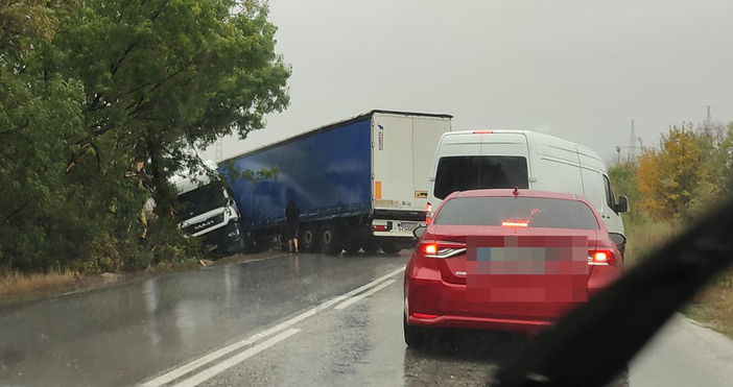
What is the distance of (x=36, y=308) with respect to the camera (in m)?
9.66

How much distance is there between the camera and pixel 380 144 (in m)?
18.8

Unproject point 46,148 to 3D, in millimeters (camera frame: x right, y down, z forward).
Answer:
(-4927, -691, 10953)

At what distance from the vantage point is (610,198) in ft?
51.1

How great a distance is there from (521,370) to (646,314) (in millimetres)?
571

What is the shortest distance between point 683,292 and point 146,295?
9.56 metres

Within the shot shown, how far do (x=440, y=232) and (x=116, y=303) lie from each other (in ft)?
19.6

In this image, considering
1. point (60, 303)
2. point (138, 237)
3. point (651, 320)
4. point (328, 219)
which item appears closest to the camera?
point (651, 320)

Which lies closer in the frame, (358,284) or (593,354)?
(593,354)

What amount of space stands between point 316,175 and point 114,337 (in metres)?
14.3

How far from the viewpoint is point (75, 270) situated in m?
13.2

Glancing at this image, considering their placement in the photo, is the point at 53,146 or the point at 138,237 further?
the point at 138,237

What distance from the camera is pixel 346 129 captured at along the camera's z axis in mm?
19781

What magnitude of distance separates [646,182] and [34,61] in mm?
25433

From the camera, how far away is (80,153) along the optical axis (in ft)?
44.8

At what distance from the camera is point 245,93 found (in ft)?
62.1

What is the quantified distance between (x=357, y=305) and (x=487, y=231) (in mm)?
4003

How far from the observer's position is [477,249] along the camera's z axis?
5.95m

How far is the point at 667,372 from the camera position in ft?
19.9

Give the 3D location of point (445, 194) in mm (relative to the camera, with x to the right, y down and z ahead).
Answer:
(1400, 19, 12633)

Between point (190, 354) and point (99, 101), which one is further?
point (99, 101)

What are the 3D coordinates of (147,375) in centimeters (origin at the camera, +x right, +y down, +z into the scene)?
(-178, 148, 580)

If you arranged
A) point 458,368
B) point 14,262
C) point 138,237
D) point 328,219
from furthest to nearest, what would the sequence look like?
point 328,219, point 138,237, point 14,262, point 458,368
